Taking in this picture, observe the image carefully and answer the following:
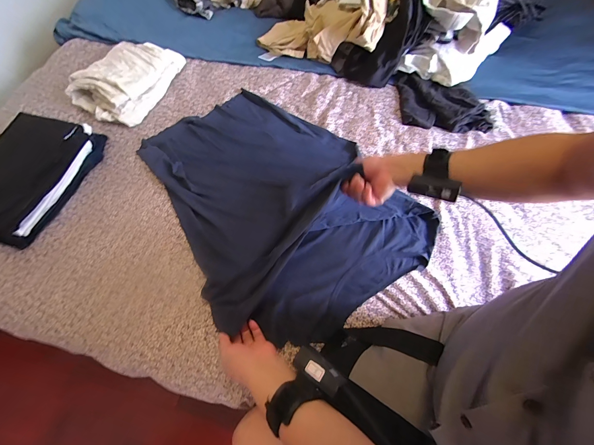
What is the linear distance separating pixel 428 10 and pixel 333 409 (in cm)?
85.7

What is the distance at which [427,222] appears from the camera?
1.903 ft

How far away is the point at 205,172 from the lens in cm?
62.8

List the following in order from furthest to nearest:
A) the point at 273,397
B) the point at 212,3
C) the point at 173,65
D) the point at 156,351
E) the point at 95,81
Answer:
the point at 212,3
the point at 173,65
the point at 95,81
the point at 156,351
the point at 273,397

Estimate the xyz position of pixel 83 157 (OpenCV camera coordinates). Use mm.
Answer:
(-509, -157, 623)

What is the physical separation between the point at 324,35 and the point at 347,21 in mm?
67

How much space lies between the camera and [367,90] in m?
0.748

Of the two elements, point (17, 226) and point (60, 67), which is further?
point (60, 67)

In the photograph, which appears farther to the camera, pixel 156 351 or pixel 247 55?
pixel 247 55

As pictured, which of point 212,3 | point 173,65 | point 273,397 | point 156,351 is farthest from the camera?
point 212,3

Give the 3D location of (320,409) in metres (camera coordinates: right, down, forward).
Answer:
(0.028, 0.227, 0.328)

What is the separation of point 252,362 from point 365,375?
0.170 metres

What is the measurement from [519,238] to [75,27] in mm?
1364

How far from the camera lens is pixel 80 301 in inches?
20.08

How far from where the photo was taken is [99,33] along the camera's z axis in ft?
2.683

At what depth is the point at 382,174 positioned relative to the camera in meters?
0.472

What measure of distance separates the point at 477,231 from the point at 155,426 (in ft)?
3.728

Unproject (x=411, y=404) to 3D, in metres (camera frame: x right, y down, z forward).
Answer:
(0.155, 0.246, 0.368)

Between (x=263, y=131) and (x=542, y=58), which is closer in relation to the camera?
(x=263, y=131)

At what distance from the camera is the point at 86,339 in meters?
0.498

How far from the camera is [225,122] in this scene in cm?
68.4

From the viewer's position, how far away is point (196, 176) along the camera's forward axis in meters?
0.622

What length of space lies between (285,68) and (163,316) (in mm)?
730
